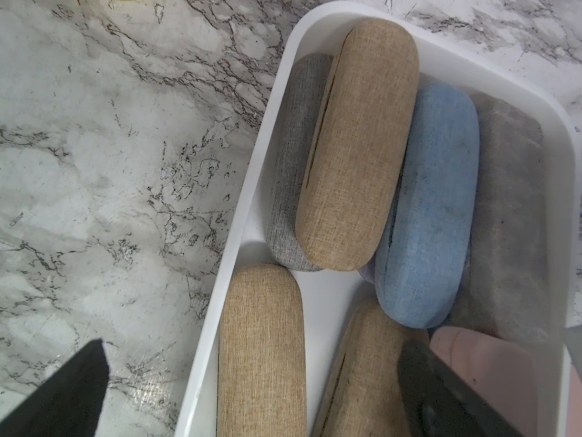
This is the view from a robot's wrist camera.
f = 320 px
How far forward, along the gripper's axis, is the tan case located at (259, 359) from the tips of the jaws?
71mm
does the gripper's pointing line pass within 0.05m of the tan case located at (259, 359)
no
